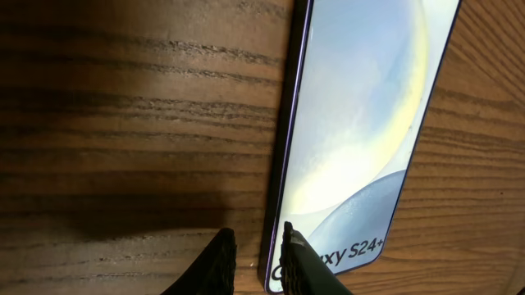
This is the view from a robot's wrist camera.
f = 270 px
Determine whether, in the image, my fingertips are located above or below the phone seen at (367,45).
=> below
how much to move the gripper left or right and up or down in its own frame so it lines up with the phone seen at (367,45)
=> 3.9 cm to the right / 6.3 cm up
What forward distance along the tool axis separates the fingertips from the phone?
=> 3.2 cm
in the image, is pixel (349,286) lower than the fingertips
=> yes
